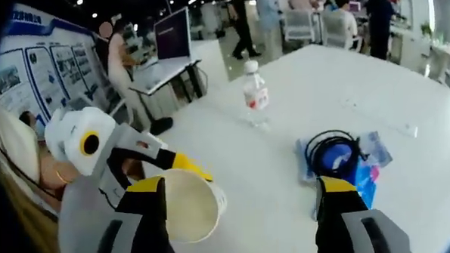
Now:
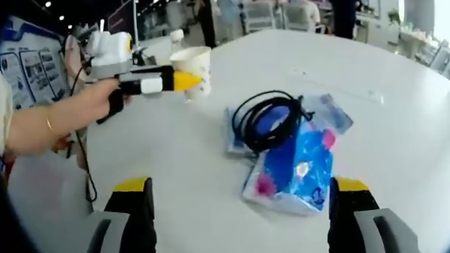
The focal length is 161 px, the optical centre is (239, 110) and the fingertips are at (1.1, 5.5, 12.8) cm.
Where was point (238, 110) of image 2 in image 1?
[309, 144]
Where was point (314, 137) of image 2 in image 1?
[365, 171]
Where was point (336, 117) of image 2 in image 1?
[380, 153]
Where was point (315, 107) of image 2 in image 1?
[365, 144]
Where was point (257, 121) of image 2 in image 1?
[323, 155]
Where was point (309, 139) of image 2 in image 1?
[362, 173]
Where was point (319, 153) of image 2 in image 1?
[367, 184]
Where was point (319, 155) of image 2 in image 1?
[367, 185]
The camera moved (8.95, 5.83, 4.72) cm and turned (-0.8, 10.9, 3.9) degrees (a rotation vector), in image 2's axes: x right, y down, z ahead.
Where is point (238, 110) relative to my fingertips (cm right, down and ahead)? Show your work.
Same point in image 1: (309, 144)
Lens distortion: too large to triangulate
Depth ~ 28.2 cm
Right of the camera = (x - centre x) * depth / focal length = (238 - 239) * 28.2 / 161 = -0.2 cm
Down from the camera = (y - centre y) * depth / focal length = (110 - 110) * 28.2 / 161 = 0.0 cm
From the fingertips = (right, down, depth) - fingertips = (-0.2, 0.0, 28.2) - (1.1, 5.5, 12.8) = (-1.3, -5.5, 15.4) cm
Between the fingers? no
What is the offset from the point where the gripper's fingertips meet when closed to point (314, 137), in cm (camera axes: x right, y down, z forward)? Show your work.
Same point in image 1: (365, 171)
Lens distortion: too large to triangulate
Depth ~ 21.4 cm
Right of the camera ~ 10.8 cm
Down from the camera ~ 3.9 cm
From the fingertips = (right, down, depth) - fingertips = (10.8, 3.9, 21.4) - (1.1, 5.5, 12.8) = (9.7, -1.6, 8.6) cm
Between the fingers? no
